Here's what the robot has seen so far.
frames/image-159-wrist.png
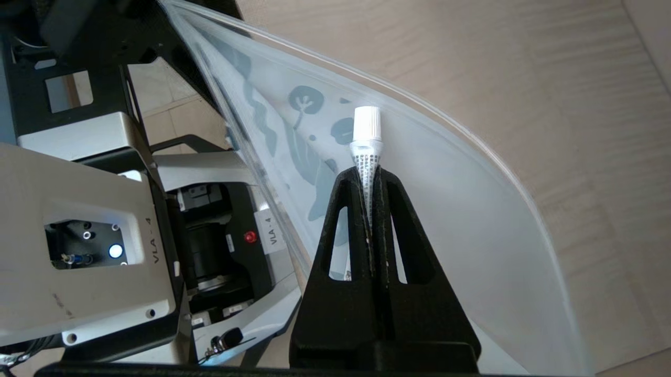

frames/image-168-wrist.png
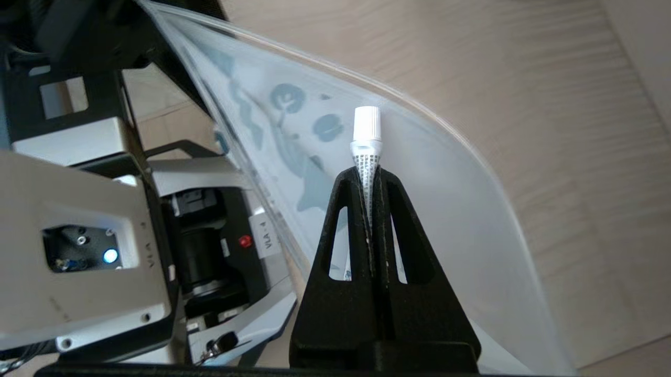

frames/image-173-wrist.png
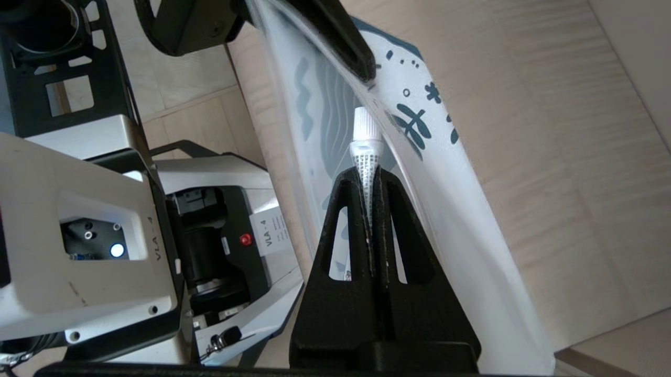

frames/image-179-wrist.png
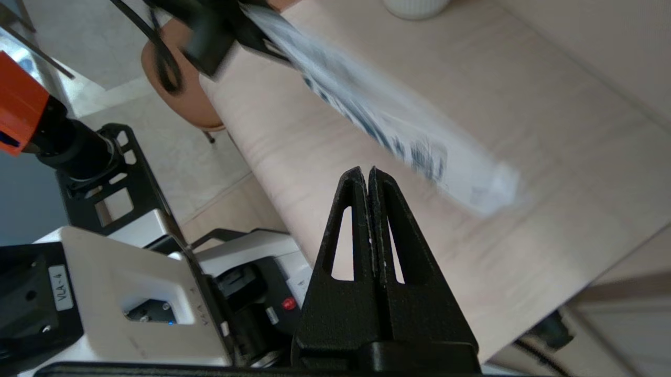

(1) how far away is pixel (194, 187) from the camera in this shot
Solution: 56.3 inches
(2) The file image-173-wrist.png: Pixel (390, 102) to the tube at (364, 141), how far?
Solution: 1.6 inches
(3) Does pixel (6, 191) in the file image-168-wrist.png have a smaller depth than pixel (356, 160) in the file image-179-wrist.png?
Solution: yes
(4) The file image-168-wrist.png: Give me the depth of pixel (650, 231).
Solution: 10.8 inches
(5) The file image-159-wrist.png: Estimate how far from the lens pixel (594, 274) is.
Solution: 10.2 inches
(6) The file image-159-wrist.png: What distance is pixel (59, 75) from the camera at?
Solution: 19.8 inches
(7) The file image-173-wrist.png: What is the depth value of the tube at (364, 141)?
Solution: 5.1 inches
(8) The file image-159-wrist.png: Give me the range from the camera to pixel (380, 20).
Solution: 12.5 inches
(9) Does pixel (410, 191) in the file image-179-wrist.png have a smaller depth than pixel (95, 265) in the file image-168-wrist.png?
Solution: yes
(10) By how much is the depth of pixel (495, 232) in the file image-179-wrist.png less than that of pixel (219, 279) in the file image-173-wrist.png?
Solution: 22.2 inches
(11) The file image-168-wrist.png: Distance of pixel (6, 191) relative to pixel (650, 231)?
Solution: 20.0 inches
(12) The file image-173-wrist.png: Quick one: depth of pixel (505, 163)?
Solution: 12.0 inches
